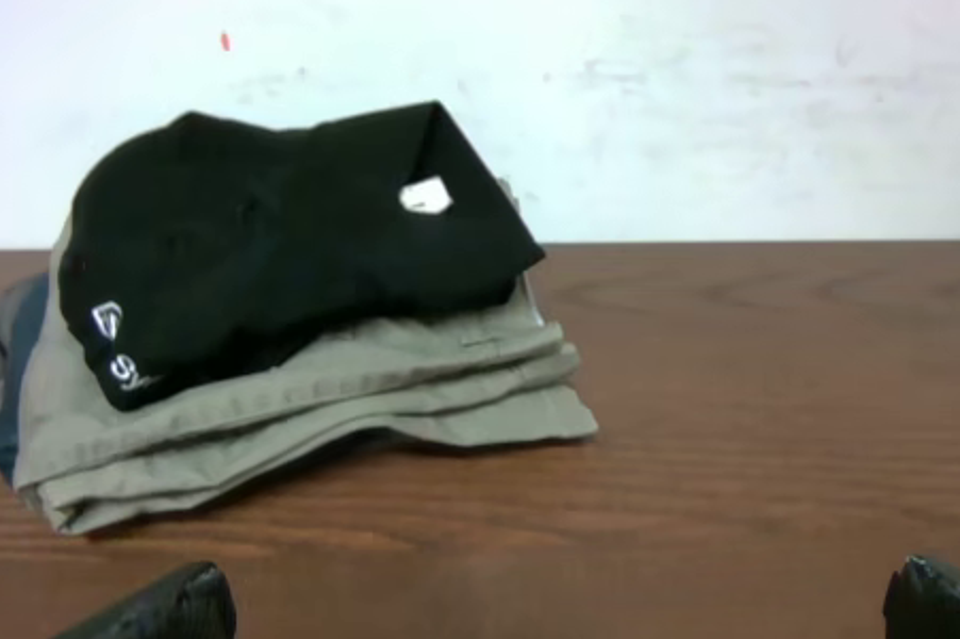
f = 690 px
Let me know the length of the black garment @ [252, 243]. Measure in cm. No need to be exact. 23
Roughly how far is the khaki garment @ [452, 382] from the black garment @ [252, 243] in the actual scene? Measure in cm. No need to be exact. 12
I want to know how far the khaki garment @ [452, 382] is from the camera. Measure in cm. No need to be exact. 36
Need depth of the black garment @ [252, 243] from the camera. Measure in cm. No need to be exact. 33
